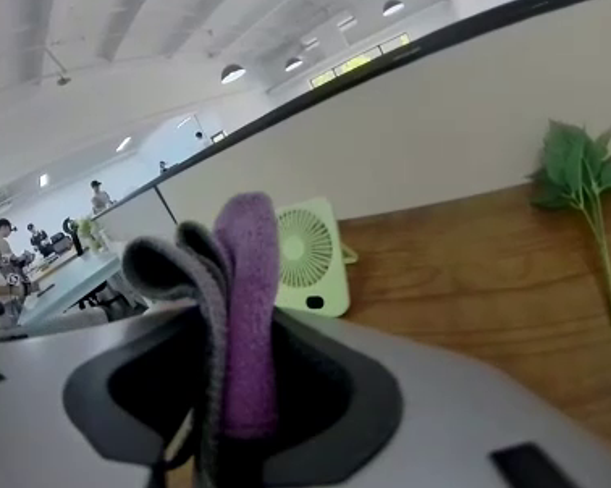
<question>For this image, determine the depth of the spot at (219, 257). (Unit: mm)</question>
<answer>98 millimetres.</answer>
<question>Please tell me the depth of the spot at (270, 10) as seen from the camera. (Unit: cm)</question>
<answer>339.5 centimetres.</answer>
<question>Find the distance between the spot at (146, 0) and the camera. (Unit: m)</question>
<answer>1.811 metres.</answer>
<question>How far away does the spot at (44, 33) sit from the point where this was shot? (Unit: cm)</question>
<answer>112.4 centimetres.</answer>
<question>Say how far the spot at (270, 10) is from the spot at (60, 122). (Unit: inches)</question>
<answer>177.4 inches.</answer>
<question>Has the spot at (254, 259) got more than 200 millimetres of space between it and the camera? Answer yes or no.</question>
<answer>No.</answer>
